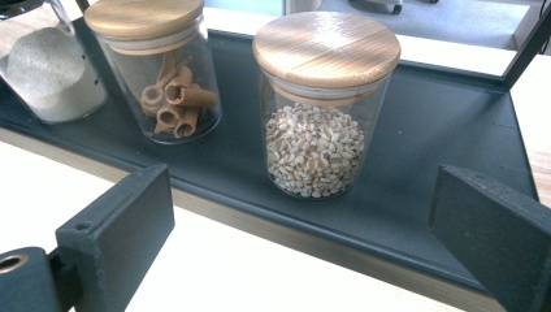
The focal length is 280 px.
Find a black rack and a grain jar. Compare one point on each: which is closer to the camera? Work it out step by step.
Black rack: pixel (442, 122), depth ≈ 20.8 cm
Grain jar: pixel (328, 108), depth ≈ 12.2 cm
Compare the depths: 12.2 < 20.8
Answer: grain jar
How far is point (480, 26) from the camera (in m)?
1.630
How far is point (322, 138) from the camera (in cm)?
13.5
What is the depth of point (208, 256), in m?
0.157
